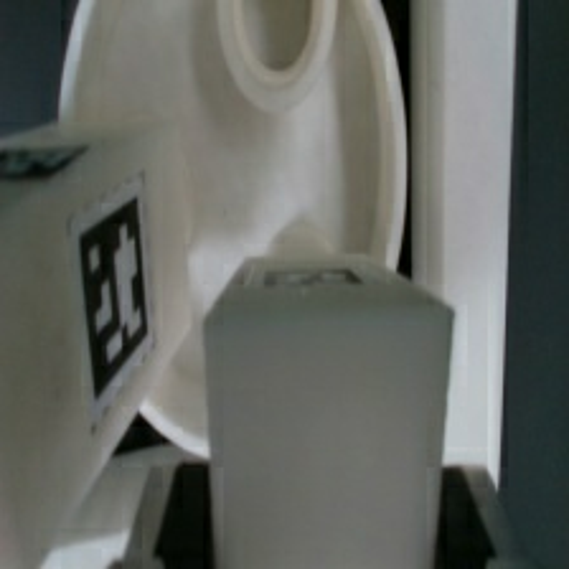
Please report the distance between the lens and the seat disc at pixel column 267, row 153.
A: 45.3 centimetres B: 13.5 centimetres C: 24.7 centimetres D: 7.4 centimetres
B
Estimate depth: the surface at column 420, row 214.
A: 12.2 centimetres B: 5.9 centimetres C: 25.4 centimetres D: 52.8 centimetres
A
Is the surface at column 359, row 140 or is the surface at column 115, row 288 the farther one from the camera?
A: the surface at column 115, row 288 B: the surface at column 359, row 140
B
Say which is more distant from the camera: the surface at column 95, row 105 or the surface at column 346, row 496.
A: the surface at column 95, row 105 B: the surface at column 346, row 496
A
